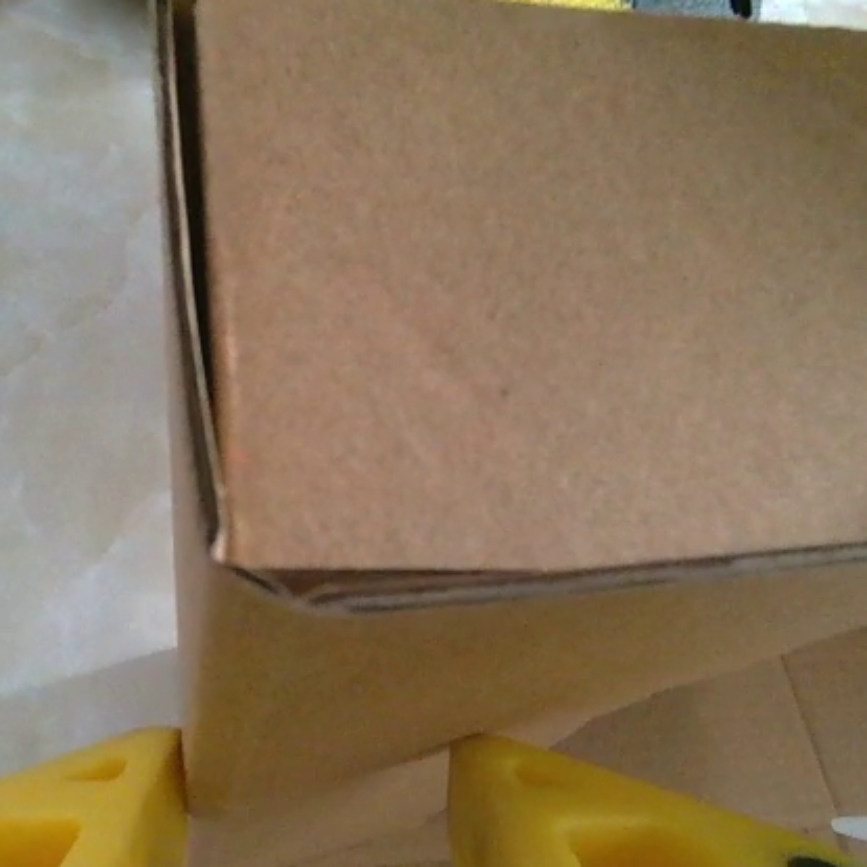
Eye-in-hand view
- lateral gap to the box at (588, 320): 0.02 m right
